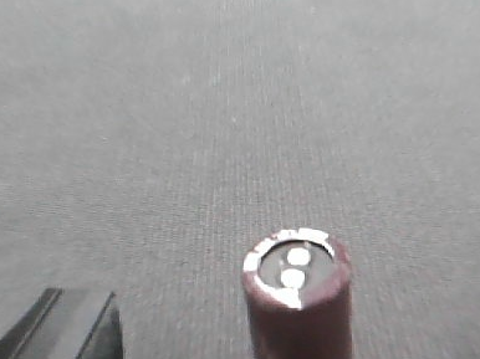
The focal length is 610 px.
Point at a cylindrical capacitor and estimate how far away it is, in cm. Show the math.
Pixel: (297, 271)
Edge pixels: (249, 314), (350, 314)
Apparent span = 350 - 249 = 101 px
Actual span ≈ 2.2 cm
Distance from the camera = focal length · actual span / apparent span = 610 · 2.2 / 101 = 13.3 cm
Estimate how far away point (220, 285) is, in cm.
18.9
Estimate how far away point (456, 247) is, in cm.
20.8
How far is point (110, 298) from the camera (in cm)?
10.9
